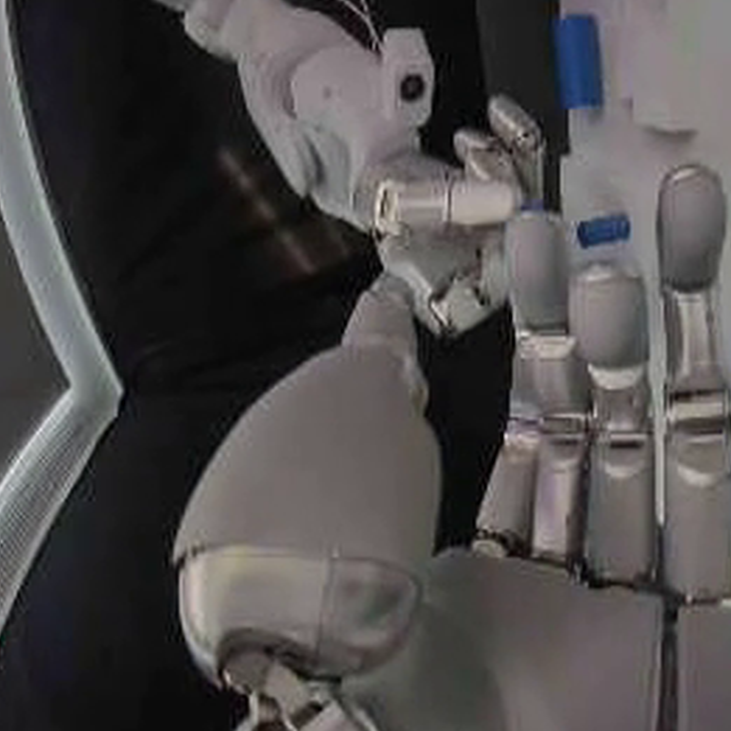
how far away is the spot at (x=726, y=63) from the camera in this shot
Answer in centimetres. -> 9.6 centimetres
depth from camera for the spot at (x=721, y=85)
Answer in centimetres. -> 10.5 centimetres
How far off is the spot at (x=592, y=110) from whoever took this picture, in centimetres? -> 24.4 centimetres
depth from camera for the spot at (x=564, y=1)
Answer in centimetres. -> 23.4 centimetres
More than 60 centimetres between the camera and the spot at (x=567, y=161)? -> no
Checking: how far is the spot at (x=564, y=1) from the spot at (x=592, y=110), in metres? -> 0.088 metres
